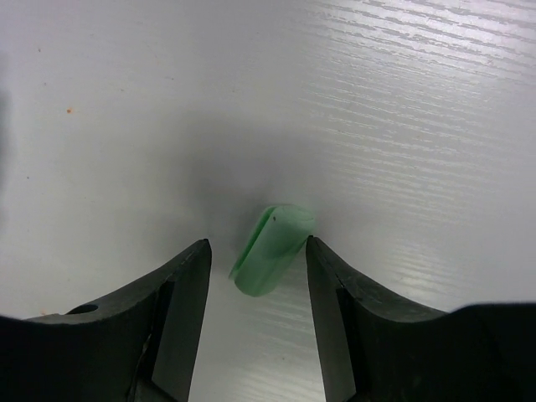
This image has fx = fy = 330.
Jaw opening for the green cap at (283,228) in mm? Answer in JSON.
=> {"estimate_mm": 21}
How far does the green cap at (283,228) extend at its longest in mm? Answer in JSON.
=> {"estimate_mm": 47}
